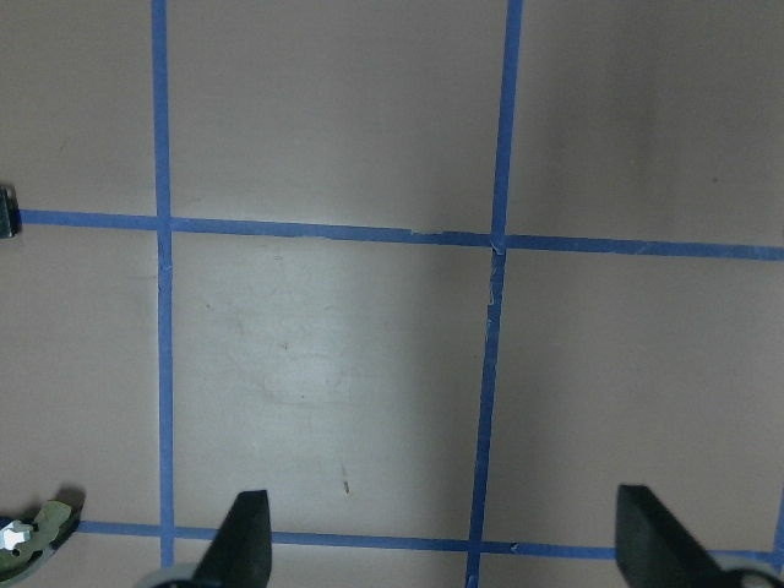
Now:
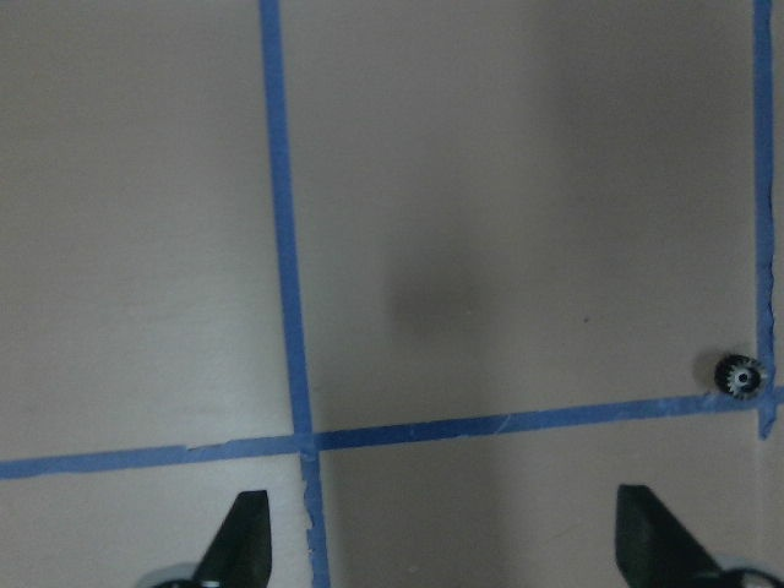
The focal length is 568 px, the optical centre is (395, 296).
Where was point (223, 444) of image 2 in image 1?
[439, 233]
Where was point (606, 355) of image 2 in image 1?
[725, 208]
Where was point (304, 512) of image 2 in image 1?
[488, 291]
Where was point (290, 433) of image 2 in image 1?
[488, 232]
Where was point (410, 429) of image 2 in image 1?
[575, 242]
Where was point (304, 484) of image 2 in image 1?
[492, 271]
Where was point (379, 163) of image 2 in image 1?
[591, 39]
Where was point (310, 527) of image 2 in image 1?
[491, 303]
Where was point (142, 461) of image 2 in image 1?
[378, 237]
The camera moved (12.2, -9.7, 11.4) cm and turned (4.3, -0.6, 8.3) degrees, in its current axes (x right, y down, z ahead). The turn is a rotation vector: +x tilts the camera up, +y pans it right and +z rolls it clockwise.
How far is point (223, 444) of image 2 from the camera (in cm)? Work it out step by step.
Same point in image 1: (439, 233)
Lens distortion: small
Without the rotation = (439, 233) rotated by (-4.3, 0.6, -8.3) degrees = (438, 270)
Shift in x = 438 - 223 = 215 px
Pixels from centre = 438 - 395 = 43 px
Depth = (focal length × move right - pixels from centre × move ahead) / shift = (568 × 12.2 - 43 × 11.4) / 215 = (6929.6 - 490.2) / 215 = 6439.4 / 215 = 30.0 cm
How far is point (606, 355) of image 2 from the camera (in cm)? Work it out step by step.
Same point in image 1: (725, 208)
Lens distortion: small
Without the rotation = (725, 208) rotated by (-4.3, 0.6, -8.3) degrees = (716, 204)
Shift in y = 204 - 355 = -151 px
Pixels from centre = 204 - 296 = -92 px
Depth = (focal length × move down - pixels from centre × move ahead) / shift = (568 × (-9.7) - (-92) × 11.4) / (-151) = (-5509.6 - (-1048.8)) / (-151) = -4460.8 / (-151) = 29.5 cm
